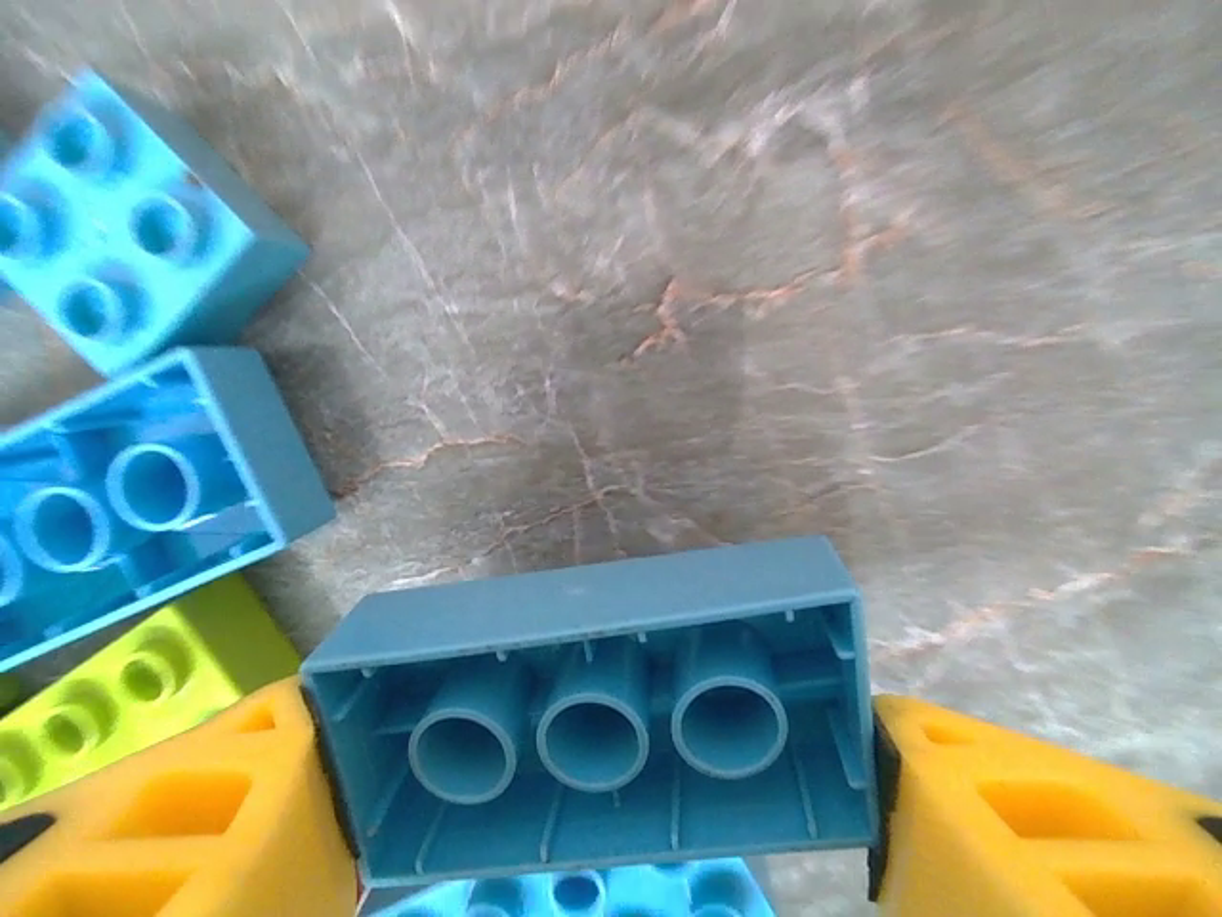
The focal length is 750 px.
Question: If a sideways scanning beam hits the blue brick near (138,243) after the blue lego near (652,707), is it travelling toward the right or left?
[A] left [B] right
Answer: A

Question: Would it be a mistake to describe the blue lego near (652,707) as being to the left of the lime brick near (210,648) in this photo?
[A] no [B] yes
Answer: B

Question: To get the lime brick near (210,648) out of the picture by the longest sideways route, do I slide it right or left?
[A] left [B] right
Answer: B

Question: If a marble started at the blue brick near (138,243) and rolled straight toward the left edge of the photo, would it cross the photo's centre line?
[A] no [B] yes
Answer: A

